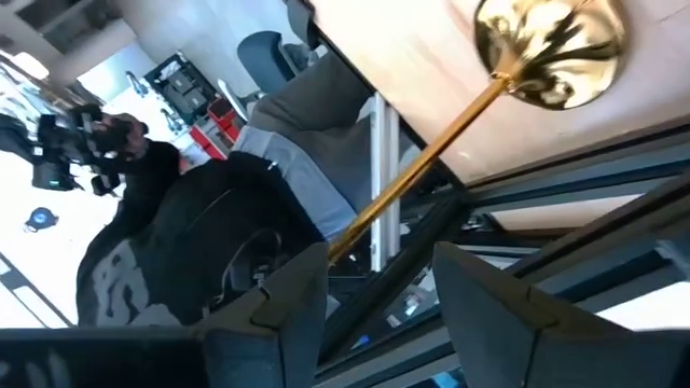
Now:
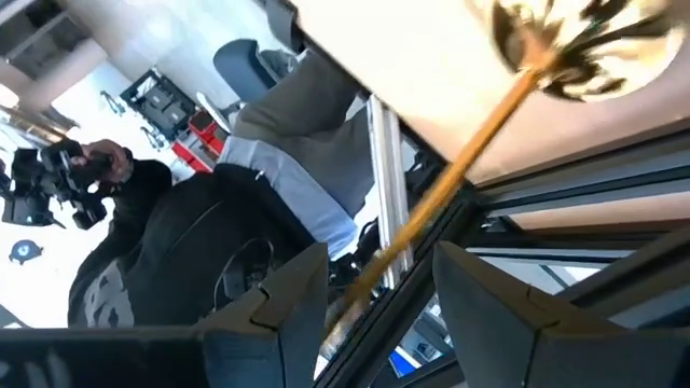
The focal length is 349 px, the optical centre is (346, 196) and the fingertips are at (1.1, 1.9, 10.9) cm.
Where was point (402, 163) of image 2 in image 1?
[398, 158]
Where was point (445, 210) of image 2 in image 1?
[435, 205]
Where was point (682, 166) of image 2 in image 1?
[626, 172]
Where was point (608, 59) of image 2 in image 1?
[562, 75]
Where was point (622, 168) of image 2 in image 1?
[578, 171]
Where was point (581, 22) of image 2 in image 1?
[545, 42]
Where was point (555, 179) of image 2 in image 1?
[528, 180]
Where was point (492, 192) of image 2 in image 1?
[475, 190]
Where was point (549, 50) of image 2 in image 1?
[518, 60]
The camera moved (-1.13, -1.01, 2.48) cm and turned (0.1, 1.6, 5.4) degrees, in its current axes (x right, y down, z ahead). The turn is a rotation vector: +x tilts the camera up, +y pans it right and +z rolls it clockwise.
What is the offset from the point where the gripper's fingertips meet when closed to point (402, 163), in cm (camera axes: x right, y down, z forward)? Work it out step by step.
Same point in image 1: (398, 158)
Lens distortion: small
Corrected for the turn = (398, 158) rotated by (-0.1, -1.6, -5.4) degrees = (384, 155)
Parallax in x = 384 - 402 = -18 px
Pixels from centre = 384 - 346 = 38 px
Depth = (focal length * move right - pixels from centre * move ahead) / parallax = (349 * (-1.13) - 38 * 2.48) / (-18) = (-394.37 - 94.24) / (-18) = -488.61 / (-18) = 27.1 cm
Right of the camera = (x - centre x) * depth / focal length = (402 - 346) * 27.1 / 349 = 4.3 cm
Down from the camera = (y - centre y) * depth / focal length = (163 - 196) * 27.1 / 349 = -2.6 cm
Offset = (right, down, depth) - fingertips = (4.3, -2.6, 27.1) - (1.1, 1.9, 10.9) = (3.2, -4.5, 16.2) cm
Between the fingers? no
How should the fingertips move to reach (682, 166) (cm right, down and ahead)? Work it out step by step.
Same point in image 1: (626, 172)
Lens distortion: small
Corrected for the turn = (626, 172) rotated by (-0.1, -1.6, -5.4) degrees = (607, 148)
Parallax in x = 607 - 682 = -75 px
Pixels from centre = 607 - 346 = 261 px
Depth = (focal length * move right - pixels from centre * move ahead) / parallax = (349 * (-1.13) - 261 * 2.48) / (-75) = (-394.37 - 647.28) / (-75) = -1041.65 / (-75) = 13.9 cm
Right of the camera ≈ 13.6 cm
Down from the camera ≈ -1.2 cm
Offset = (right, down, depth) - fingertips = (13.6, -1.2, 13.9) - (1.1, 1.9, 10.9) = (12.5, -3.1, 3.0) cm
Between the fingers? no
